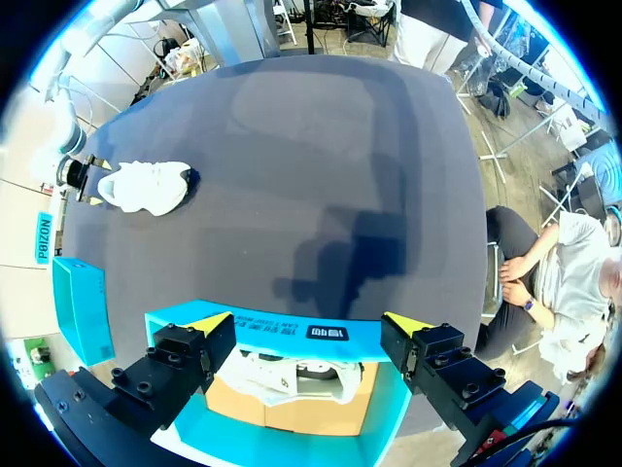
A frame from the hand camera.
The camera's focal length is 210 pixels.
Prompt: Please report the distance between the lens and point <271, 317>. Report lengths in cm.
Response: 31.2

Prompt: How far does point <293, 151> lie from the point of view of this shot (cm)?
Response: 36.8

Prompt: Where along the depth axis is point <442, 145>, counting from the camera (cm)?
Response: 34.8

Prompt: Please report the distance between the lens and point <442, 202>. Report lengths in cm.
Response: 33.6

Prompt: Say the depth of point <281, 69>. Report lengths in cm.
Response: 39.9

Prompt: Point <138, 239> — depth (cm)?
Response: 38.2

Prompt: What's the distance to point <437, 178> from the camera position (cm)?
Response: 34.2

